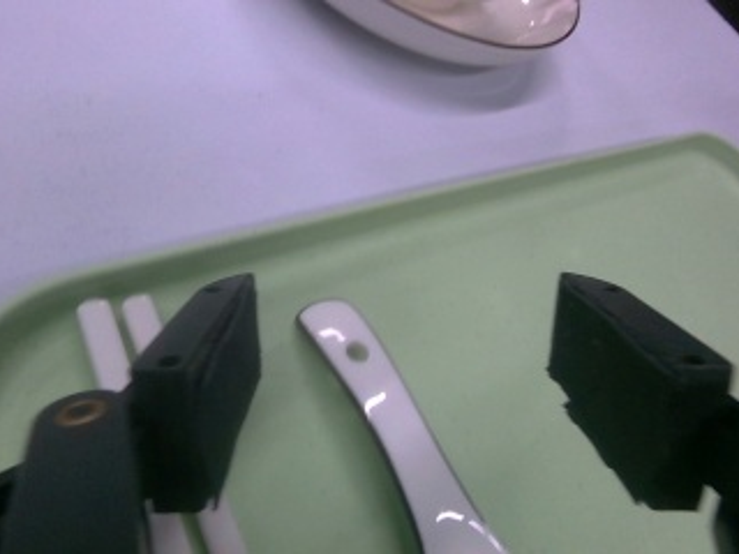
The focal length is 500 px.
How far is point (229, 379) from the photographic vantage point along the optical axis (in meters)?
0.080

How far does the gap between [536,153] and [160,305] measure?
185 millimetres

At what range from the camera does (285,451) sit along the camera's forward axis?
125 millimetres

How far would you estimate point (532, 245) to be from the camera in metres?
0.197

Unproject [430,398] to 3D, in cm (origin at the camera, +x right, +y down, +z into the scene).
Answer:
(1.8, 3.6, 14.8)

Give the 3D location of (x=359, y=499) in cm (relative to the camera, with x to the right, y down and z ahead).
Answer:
(-0.3, 5.6, 12.6)

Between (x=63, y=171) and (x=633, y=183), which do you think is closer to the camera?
(x=63, y=171)

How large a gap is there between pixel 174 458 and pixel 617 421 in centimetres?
6.7

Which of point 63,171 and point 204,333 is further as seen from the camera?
point 63,171

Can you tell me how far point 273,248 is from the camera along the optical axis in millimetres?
143

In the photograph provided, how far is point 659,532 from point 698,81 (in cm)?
33.1

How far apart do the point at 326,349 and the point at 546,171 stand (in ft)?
0.412

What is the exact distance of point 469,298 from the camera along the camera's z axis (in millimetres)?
172

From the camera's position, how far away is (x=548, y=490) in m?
0.150

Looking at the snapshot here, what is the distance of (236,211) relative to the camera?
157mm

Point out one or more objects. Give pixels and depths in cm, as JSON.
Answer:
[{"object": "spoon", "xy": [377, 405], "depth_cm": 13.3}, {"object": "chopsticks", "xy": [107, 335], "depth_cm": 11.5}]

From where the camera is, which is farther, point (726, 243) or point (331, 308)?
point (726, 243)

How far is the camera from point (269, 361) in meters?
0.134
